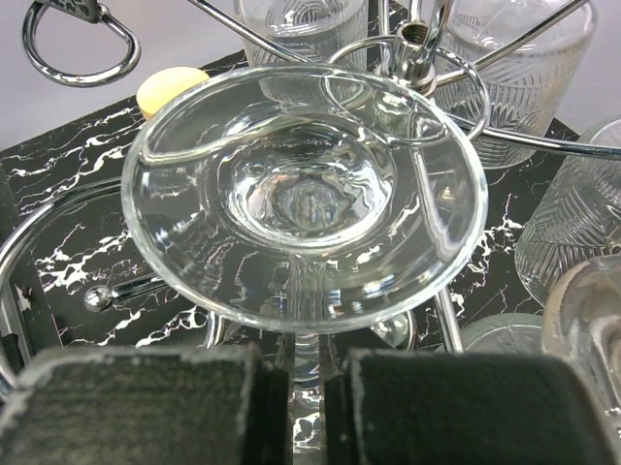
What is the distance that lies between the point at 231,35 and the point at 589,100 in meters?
0.55

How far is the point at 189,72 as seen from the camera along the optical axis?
557 mm

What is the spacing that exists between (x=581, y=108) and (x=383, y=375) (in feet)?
2.06

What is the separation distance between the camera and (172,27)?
0.59 metres

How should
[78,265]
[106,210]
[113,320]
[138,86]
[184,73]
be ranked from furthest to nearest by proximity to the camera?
1. [138,86]
2. [184,73]
3. [106,210]
4. [78,265]
5. [113,320]

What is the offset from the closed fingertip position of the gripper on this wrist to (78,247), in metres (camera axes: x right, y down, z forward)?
(-0.290, -0.006, 0.315)

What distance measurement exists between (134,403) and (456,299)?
43.2cm

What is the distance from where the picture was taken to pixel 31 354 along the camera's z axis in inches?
16.25

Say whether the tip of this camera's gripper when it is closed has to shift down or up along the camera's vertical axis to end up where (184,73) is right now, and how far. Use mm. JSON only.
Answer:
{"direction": "up", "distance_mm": 261}

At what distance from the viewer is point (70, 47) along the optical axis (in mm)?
540

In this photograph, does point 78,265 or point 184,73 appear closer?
point 78,265

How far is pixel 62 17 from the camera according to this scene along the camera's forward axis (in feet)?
1.67

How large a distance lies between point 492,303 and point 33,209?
0.58 metres

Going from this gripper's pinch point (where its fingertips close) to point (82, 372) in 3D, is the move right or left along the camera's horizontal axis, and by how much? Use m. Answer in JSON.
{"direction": "left", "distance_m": 0.019}

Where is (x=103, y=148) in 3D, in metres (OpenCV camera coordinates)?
(-0.303, -0.126, 0.541)

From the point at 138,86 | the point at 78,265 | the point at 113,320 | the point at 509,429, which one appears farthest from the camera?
the point at 138,86

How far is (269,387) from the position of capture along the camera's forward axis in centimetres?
5.9

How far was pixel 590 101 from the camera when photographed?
19.66 inches

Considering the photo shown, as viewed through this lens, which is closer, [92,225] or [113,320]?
[113,320]

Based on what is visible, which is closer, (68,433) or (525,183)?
(68,433)

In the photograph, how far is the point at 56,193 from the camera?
1.656ft

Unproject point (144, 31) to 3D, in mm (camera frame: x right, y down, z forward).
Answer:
(-260, -314, 575)

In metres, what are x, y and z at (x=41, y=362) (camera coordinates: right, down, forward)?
(-0.025, 0.012, 0.034)

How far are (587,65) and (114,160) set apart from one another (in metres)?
0.64

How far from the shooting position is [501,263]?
1.450 ft

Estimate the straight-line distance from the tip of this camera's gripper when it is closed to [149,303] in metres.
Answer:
0.34

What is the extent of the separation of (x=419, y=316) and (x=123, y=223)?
378 millimetres
